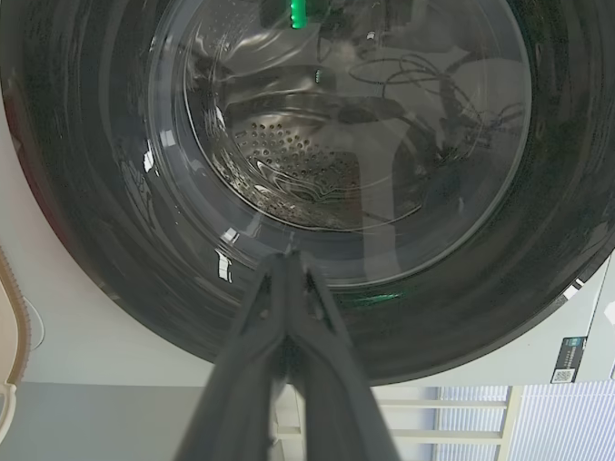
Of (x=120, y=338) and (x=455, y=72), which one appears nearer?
(x=455, y=72)

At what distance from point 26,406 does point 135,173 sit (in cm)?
46.3

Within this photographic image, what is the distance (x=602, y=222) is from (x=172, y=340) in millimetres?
351

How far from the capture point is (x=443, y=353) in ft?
1.25

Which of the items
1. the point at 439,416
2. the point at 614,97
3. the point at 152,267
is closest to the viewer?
the point at 614,97

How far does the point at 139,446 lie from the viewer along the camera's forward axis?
92.0 cm

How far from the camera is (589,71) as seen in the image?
270 mm

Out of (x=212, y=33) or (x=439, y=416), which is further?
(x=439, y=416)

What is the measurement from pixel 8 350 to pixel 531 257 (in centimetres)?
46.7

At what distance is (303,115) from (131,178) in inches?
5.65

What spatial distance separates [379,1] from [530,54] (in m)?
0.11

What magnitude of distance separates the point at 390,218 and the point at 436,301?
0.08 m

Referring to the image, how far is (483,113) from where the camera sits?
1.061 feet

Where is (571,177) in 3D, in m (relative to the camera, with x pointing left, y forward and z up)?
(-0.181, 0.304, 0.036)

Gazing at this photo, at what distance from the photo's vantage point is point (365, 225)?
0.39 metres

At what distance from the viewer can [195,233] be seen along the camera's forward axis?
1.242 feet

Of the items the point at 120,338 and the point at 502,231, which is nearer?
the point at 502,231

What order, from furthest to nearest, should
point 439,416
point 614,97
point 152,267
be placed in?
point 439,416 > point 152,267 > point 614,97

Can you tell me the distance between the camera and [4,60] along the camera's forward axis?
28.3cm

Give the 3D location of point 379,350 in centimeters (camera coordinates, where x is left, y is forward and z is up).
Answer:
(-6.0, 38.8, -10.1)

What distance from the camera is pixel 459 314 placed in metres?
0.37

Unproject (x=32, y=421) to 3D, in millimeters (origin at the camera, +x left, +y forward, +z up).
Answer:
(379, 623, -263)

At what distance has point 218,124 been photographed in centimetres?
35.8
